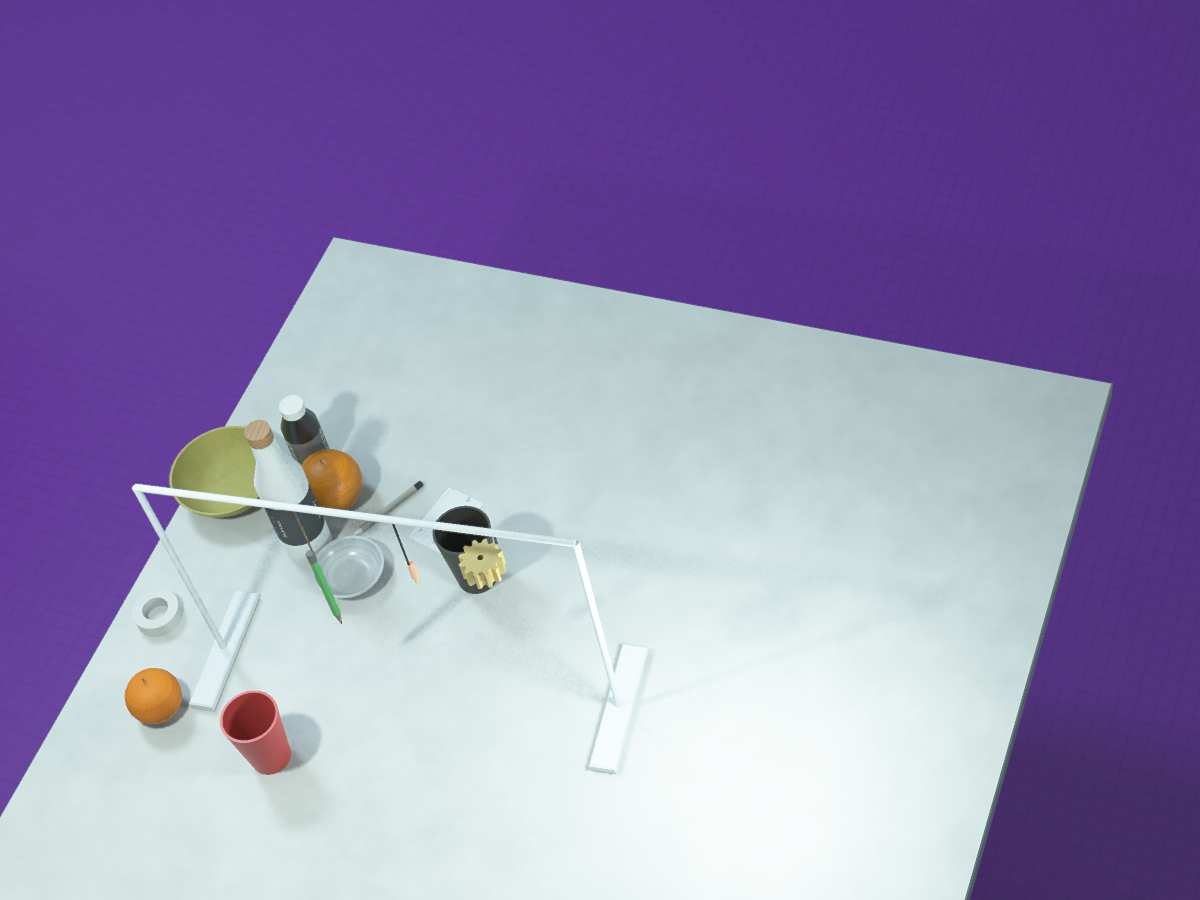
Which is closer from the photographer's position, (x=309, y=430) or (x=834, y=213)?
(x=309, y=430)

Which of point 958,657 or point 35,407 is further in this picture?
point 35,407

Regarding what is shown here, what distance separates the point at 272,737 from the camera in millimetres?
2265

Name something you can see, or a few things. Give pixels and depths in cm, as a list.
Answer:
- bowl (350, 565): 248.2 cm

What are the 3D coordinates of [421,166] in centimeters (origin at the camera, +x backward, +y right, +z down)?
(-397.8, -34.7, -55.1)

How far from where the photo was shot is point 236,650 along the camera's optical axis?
95.61 inches

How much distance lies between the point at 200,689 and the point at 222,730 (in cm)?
14.7

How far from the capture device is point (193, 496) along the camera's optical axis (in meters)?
2.15

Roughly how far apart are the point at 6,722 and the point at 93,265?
100.4cm

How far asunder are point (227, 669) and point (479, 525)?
1.122 ft

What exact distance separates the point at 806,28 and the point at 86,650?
72.51 inches

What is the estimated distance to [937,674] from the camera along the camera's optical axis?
7.488 feet

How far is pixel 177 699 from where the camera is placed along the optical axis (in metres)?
2.37

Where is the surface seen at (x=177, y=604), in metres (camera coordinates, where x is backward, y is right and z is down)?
(-2.465, -0.509, 0.186)

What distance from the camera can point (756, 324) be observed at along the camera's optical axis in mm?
2625

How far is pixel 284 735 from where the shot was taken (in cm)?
230.0

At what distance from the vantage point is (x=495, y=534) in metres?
2.06

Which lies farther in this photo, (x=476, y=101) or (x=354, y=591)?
(x=476, y=101)
